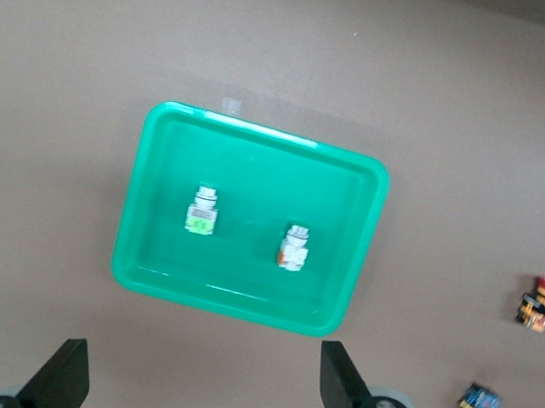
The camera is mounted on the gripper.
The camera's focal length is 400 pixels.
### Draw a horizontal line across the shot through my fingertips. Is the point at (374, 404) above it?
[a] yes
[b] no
b

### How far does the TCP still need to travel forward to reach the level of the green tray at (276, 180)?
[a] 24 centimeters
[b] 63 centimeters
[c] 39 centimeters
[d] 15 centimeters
c

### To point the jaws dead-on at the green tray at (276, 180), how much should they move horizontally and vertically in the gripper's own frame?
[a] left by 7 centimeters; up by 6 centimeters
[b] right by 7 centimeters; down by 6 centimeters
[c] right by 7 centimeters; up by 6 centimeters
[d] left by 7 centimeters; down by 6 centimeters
c

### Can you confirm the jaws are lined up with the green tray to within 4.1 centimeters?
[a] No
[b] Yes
a

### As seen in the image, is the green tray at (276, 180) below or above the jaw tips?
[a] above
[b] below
a

